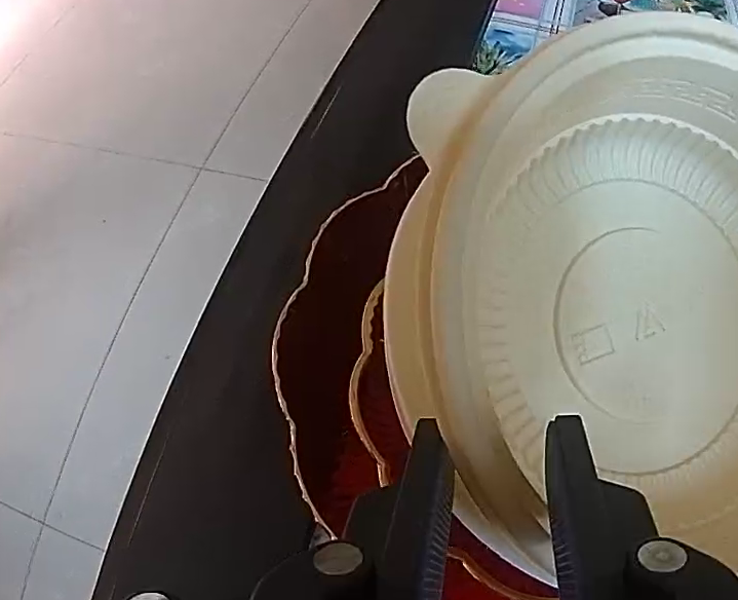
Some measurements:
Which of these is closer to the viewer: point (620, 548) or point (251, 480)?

Point (620, 548) sits closer.

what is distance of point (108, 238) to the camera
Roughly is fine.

The depth is 1.23m.

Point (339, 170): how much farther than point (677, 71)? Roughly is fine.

Around 0.16m deeper.

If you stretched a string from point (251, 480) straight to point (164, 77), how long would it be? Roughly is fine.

Roughly 1.50m.

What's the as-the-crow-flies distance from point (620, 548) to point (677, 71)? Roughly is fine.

Looks like 0.12m.

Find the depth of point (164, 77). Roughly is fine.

Looks like 1.49m.

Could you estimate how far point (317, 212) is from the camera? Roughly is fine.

That's 0.28m.

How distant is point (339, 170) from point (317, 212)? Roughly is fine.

Looks like 0.03m.

